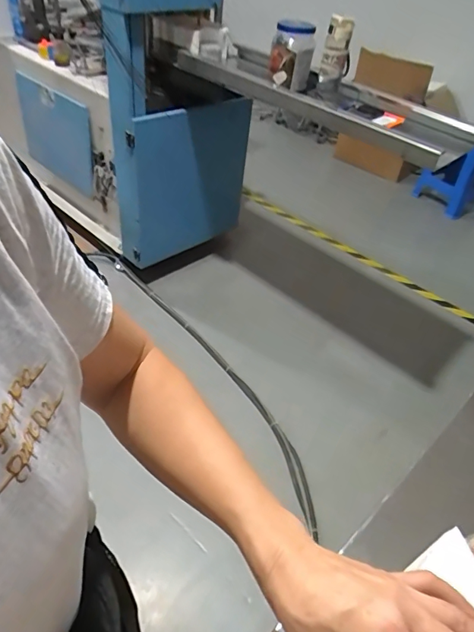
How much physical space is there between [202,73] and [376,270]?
4.655 ft

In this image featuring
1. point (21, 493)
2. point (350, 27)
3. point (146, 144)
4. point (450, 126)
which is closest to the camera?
point (21, 493)

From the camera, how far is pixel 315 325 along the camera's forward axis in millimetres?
2119

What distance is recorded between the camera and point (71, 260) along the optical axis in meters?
0.29

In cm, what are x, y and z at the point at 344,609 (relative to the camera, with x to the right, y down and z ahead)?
(6.3, 17.2, 26.3)

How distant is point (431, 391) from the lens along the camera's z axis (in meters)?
1.85

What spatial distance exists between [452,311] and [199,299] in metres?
1.26

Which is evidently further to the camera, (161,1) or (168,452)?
(161,1)

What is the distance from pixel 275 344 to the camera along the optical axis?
2.21 m

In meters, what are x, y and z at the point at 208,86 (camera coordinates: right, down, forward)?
(-0.096, -0.781, 1.522)

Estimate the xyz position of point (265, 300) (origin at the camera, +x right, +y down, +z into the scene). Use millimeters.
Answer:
(140, -78, 2222)

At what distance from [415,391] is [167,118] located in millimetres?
1444

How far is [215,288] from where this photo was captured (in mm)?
2274

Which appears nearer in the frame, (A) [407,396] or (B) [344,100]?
(B) [344,100]

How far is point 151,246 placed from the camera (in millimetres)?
1953

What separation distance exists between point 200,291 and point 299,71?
1.15 meters

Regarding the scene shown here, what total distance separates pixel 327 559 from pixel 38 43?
7.514 feet

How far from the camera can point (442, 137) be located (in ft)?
4.62

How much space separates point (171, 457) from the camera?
351mm

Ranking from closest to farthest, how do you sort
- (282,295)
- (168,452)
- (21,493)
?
(21,493), (168,452), (282,295)

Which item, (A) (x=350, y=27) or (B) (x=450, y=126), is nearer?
(A) (x=350, y=27)

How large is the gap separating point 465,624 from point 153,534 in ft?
3.83

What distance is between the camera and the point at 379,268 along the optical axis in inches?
97.87
